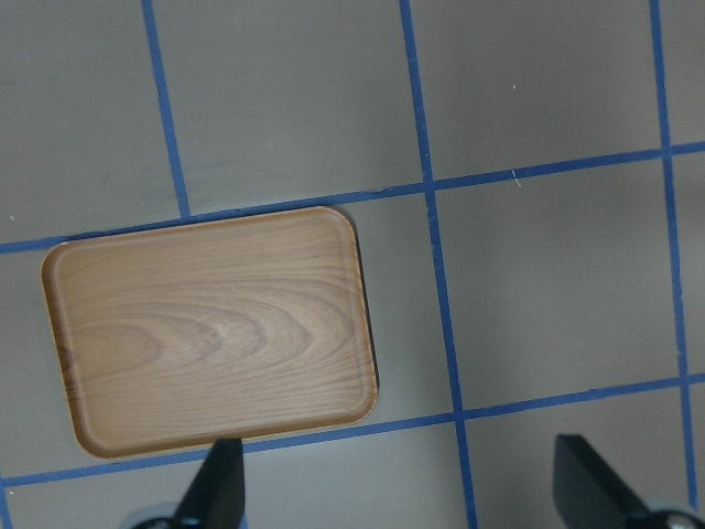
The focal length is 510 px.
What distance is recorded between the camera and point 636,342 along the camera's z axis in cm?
53.7

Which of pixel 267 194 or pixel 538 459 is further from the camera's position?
pixel 538 459

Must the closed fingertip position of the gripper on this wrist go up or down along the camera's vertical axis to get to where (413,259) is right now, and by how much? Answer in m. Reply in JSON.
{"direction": "up", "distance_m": 0.065}

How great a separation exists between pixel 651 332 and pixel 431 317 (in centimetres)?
23.4

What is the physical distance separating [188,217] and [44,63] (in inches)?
7.84

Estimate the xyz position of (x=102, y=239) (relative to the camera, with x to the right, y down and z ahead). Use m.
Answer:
(-0.251, -0.027, 0.507)

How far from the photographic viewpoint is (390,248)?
1.701 ft

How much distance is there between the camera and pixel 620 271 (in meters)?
0.529

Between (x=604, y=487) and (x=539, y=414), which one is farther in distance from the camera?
(x=539, y=414)

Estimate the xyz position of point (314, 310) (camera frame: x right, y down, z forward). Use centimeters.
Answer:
(-4.2, 4.5, 52.1)

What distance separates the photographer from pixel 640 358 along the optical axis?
53.9 cm

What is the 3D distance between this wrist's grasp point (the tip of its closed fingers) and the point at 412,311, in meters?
0.369

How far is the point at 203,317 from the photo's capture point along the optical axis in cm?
51.8

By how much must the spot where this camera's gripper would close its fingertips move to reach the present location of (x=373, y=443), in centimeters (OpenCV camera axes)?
(0.7, 13.0, 38.0)

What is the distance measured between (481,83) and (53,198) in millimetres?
438

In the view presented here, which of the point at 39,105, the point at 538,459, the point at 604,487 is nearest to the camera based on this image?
the point at 604,487

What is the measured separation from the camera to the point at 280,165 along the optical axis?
0.507m

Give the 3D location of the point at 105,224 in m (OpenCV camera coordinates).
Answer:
(-0.248, -0.042, 0.507)

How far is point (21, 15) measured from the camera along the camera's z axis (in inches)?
19.05

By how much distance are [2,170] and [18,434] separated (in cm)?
27.0

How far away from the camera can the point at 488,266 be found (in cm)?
52.4

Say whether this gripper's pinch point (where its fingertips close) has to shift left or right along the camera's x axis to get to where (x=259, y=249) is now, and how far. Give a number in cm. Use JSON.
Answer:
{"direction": "left", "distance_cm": 10.9}

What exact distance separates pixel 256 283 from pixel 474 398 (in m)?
0.257

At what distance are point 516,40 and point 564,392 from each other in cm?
36.4

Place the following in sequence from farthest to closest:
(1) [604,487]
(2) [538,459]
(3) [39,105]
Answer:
(2) [538,459] > (3) [39,105] > (1) [604,487]

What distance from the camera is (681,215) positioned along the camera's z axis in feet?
1.721
